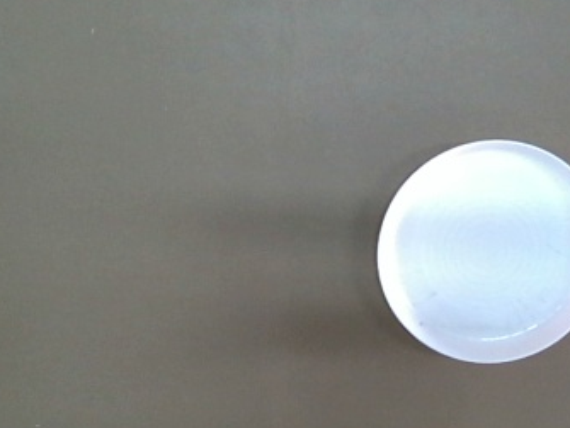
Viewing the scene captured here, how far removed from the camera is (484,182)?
1.714ft

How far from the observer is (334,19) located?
52.5 centimetres

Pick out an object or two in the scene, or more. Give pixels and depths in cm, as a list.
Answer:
- pale pink plate (494, 252): 53.2 cm

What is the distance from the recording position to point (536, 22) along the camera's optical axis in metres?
0.505

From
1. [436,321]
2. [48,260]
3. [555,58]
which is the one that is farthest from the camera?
[48,260]

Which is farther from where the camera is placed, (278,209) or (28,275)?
(28,275)

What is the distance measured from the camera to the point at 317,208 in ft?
1.800

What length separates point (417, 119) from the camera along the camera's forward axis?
1.730 feet

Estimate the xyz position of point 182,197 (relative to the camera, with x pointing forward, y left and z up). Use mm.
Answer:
(562, 83, 13)

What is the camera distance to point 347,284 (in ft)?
1.821

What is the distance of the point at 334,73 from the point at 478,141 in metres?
0.128

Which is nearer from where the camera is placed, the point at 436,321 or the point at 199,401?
the point at 436,321

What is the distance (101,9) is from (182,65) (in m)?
0.077

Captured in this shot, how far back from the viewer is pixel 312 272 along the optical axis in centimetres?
55.7

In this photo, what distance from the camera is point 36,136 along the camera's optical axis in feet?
1.869

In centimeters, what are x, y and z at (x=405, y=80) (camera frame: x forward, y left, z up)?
(52.4, -9.7, 10.6)

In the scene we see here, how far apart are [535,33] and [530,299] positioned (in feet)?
0.710

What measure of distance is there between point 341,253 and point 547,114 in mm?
202
